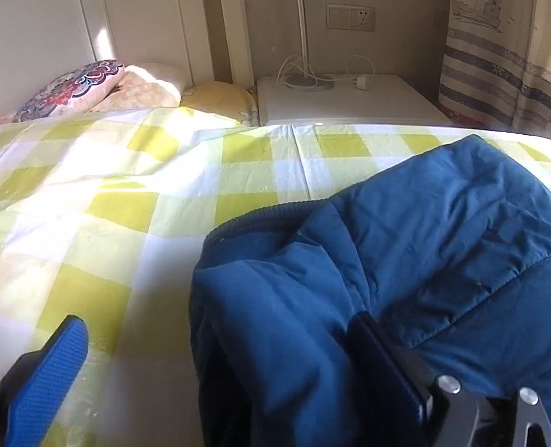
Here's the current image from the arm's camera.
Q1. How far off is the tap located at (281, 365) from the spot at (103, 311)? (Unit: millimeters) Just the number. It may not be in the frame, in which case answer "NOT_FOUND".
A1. NOT_FOUND

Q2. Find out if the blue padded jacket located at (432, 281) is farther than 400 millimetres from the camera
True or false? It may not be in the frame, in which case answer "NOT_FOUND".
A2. false

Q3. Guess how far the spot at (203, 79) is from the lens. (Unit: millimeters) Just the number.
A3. 989

